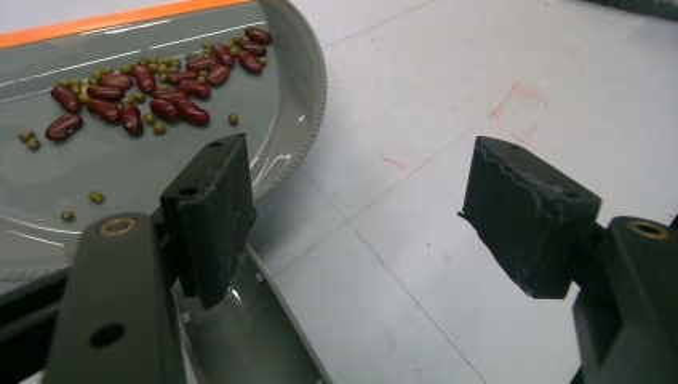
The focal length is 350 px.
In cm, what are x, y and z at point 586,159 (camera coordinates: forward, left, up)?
(19.9, -14.3, 1.9)

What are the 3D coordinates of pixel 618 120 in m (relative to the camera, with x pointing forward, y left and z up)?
(0.220, -0.179, 0.046)

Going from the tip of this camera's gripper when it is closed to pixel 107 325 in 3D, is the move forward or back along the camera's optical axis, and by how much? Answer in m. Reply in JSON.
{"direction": "back", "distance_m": 0.058}

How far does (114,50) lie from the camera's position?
0.573ft

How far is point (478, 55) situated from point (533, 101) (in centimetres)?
4.6

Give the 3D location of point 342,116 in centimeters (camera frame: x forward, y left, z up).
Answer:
(18.2, -0.2, 4.0)

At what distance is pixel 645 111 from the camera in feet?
0.76

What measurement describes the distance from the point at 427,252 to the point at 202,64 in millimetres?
146

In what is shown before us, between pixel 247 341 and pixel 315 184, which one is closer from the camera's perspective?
pixel 247 341

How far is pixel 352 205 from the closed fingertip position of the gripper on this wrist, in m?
0.05

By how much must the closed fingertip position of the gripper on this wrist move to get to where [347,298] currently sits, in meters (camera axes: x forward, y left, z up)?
(0.031, 0.001, -0.047)

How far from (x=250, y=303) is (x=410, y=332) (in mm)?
63

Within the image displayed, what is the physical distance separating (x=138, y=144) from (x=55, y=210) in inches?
1.59

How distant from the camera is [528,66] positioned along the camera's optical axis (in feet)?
0.75

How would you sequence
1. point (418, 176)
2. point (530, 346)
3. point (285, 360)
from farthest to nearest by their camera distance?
point (418, 176) → point (530, 346) → point (285, 360)

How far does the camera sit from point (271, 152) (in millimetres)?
164

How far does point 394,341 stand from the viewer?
13.4 cm

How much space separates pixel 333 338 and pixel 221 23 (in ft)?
0.58

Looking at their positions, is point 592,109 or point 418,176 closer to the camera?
point 418,176

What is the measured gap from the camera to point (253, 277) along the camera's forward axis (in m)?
0.13

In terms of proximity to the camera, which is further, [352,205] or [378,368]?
[352,205]

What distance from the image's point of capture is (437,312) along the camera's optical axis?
5.59 inches

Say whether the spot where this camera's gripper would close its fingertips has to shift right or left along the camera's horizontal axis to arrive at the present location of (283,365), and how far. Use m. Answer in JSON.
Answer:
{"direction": "left", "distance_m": 0.024}

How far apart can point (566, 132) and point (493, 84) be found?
52mm

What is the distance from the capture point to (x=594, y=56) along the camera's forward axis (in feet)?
0.82

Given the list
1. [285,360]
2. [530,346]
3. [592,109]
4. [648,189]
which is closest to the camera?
[285,360]

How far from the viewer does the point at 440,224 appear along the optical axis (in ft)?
0.53
